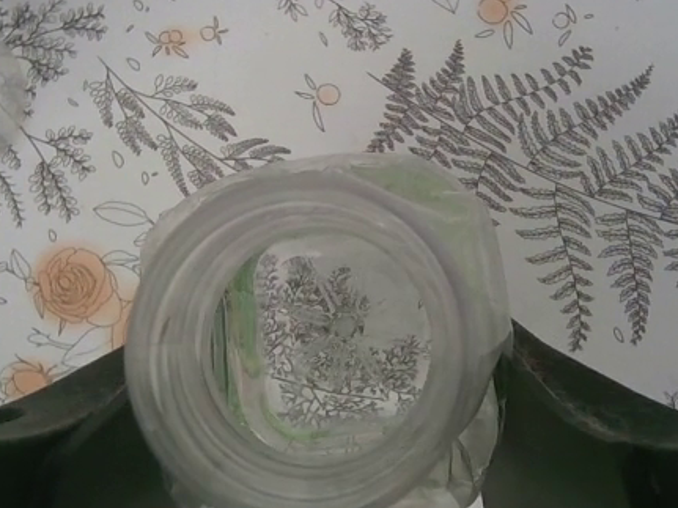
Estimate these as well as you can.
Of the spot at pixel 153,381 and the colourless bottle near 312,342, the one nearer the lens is the spot at pixel 153,381.
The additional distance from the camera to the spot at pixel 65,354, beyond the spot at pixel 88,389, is 136 millimetres.
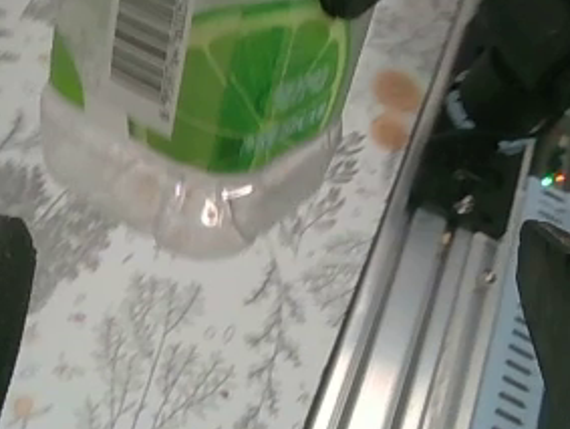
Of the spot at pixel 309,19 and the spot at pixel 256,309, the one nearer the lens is the spot at pixel 309,19.
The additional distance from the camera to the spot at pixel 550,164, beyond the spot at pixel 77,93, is 446 millimetres.
